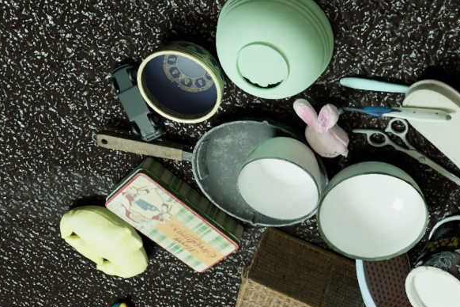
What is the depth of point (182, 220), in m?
1.139
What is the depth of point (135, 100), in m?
0.994
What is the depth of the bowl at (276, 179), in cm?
98.5
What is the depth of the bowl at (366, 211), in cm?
102.0
